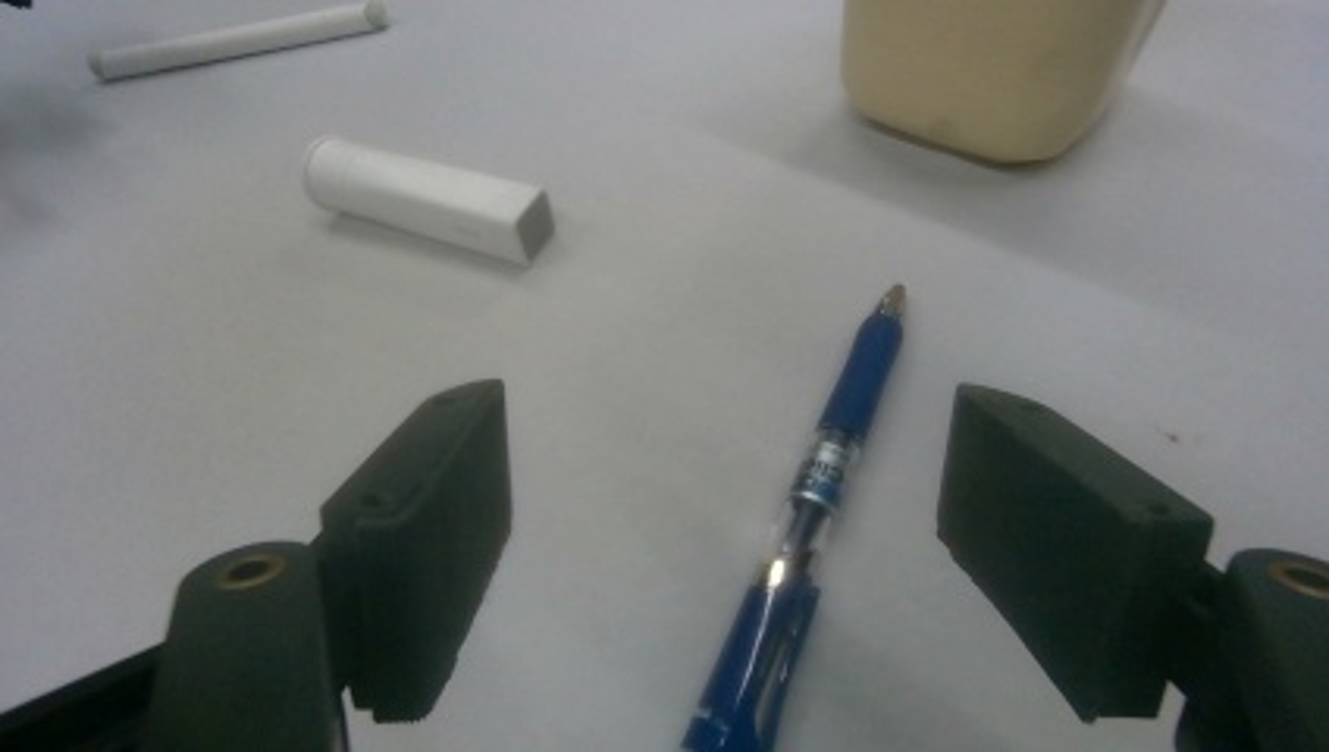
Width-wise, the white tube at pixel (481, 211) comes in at 23 millimeters.
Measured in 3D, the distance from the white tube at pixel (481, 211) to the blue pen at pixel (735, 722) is 160 millimeters.
